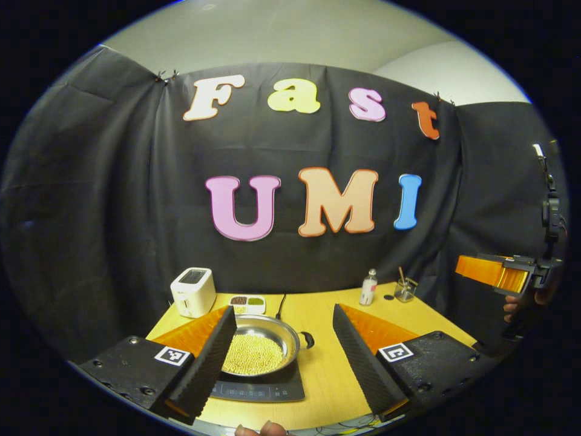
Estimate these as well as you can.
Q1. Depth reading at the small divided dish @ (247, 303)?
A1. Roughly 73.0 cm.

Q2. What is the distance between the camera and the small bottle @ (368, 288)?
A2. The small bottle @ (368, 288) sits about 70.3 cm away.

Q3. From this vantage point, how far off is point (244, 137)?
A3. It's about 70.7 cm away.

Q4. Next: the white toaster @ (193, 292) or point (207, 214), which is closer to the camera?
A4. Pretty sure it's the white toaster @ (193, 292).

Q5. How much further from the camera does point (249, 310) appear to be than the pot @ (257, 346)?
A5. 24.2 cm, approximately.

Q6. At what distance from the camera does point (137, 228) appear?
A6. Roughly 64.1 cm from the viewpoint.

